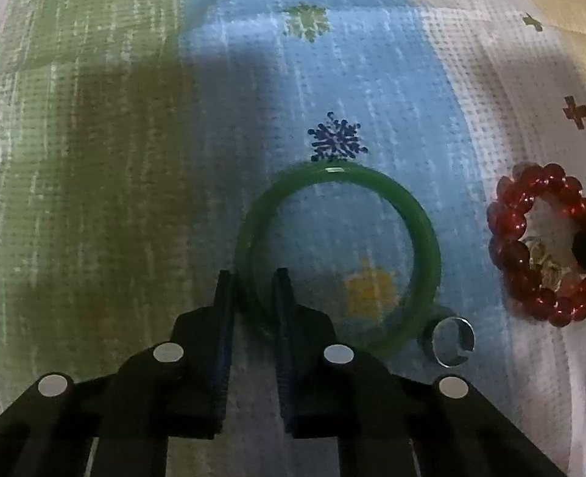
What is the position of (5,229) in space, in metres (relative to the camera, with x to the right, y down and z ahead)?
(-0.113, 0.000, 0.117)

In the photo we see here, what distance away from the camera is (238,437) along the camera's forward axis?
0.113 meters

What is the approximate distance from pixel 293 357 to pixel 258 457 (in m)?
0.056

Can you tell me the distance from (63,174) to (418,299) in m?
0.143

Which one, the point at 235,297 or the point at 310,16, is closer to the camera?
the point at 235,297

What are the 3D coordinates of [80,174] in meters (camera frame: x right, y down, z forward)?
(-0.082, -0.023, 0.127)

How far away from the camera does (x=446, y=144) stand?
14.4 cm

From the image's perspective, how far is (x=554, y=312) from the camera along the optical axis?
0.437 feet

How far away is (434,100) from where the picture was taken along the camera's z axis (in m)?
0.147

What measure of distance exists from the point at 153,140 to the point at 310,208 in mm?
65

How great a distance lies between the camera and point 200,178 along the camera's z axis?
132mm

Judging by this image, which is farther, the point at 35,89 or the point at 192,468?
the point at 35,89

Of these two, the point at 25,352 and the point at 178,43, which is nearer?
the point at 25,352

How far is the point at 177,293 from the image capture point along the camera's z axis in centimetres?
12.2

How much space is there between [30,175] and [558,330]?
0.768 feet

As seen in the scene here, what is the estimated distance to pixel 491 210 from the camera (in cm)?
14.0

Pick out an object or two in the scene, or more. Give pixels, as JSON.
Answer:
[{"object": "smooth round bangle", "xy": [337, 260]}, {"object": "small silver open ring", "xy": [450, 340]}]

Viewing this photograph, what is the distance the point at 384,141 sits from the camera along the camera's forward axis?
14.2 centimetres
